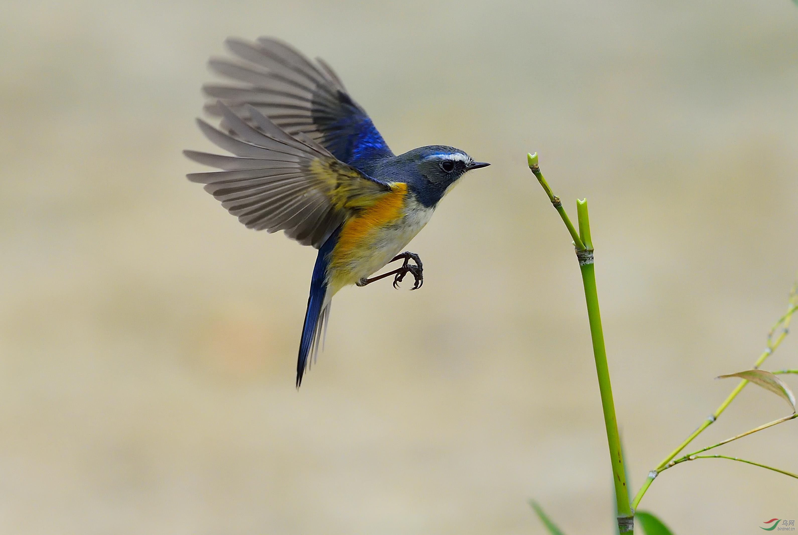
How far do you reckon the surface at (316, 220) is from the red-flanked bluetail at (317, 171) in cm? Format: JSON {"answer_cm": 3.1}
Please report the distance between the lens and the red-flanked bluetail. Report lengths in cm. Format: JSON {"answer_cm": 48.9}
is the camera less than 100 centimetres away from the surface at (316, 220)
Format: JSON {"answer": true}
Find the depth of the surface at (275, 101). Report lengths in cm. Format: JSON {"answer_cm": 57.3}
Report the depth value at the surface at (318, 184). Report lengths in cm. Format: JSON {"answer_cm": 50.0}
